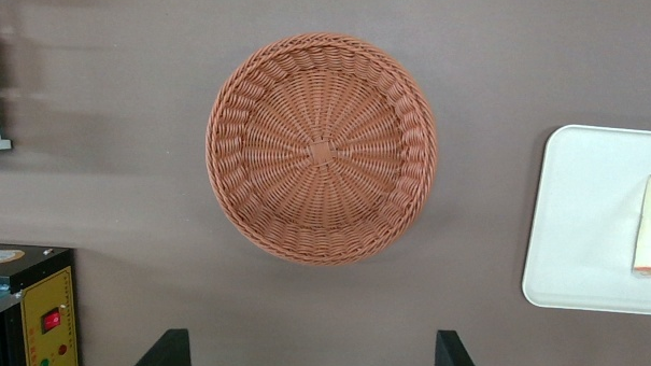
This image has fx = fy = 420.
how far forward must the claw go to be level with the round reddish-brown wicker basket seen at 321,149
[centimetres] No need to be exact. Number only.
42
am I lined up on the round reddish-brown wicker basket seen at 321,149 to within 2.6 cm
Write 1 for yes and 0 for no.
0
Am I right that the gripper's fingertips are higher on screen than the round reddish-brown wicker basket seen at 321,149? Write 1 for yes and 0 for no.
0
